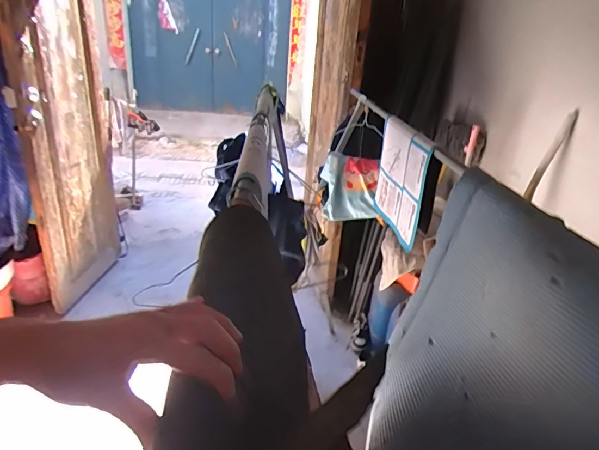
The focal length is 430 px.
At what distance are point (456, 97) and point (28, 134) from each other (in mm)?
2020

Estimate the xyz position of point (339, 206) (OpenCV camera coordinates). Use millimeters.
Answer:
(167, -77, 1735)

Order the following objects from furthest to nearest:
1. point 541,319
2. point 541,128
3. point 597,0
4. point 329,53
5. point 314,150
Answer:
point 314,150
point 329,53
point 541,128
point 597,0
point 541,319

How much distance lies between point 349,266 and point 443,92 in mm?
1105

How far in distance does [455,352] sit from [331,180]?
3.371 ft

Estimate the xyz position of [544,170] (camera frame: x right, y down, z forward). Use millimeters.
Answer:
(838, -185, 1397)

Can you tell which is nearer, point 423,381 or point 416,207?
point 423,381

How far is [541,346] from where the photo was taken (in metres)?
0.573

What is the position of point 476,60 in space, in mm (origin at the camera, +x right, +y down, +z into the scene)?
(859, -796, 2005)

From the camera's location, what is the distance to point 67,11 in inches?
78.74

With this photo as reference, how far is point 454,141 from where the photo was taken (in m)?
1.967

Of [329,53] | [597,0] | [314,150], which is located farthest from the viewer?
[314,150]

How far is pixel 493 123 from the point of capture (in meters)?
1.830

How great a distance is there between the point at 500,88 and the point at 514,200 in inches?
52.48

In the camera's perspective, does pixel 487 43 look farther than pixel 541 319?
Yes

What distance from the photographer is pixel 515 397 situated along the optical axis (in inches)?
23.02

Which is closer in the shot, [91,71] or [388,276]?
[388,276]

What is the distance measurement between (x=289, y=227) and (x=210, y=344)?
87.3cm

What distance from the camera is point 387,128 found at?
1354mm

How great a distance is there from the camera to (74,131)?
2276 mm

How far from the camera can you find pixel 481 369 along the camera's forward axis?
0.654 metres

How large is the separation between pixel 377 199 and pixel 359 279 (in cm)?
98.6

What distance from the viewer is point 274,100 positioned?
5.236 feet
